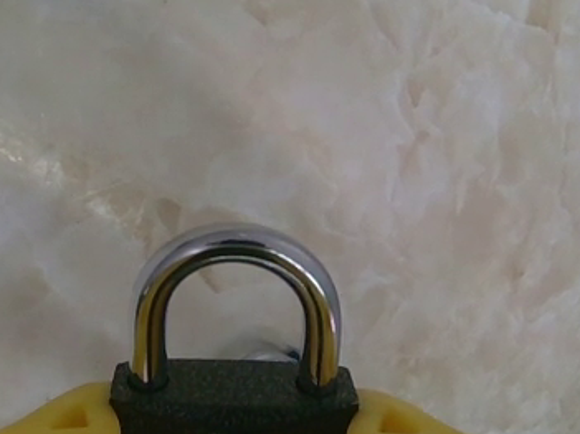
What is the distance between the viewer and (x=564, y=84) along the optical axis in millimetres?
336

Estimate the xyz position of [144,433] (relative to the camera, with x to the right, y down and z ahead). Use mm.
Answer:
(-19, 28, 82)

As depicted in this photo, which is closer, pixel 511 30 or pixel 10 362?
pixel 10 362

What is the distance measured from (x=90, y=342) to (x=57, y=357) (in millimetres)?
11

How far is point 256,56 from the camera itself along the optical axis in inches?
8.28

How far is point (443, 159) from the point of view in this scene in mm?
294

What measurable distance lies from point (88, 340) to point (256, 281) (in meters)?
0.068

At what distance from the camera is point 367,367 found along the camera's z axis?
0.312 meters

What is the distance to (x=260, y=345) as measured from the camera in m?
0.259

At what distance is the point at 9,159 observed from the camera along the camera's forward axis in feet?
0.556

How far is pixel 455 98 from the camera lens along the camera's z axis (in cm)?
28.4

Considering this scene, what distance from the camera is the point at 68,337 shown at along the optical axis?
20.1cm

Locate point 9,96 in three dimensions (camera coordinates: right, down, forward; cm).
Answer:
(-7.4, -3.2, 16.3)

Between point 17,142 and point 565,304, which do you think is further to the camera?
point 565,304

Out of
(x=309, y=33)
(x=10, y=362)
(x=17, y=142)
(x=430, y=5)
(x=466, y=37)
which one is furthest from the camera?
(x=466, y=37)

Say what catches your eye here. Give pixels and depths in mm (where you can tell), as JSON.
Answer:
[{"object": "steel shackle", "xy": [235, 271]}, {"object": "padlock", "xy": [235, 428], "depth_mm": 80}]

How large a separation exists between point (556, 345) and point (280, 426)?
1.319ft

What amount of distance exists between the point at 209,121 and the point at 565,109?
0.219m
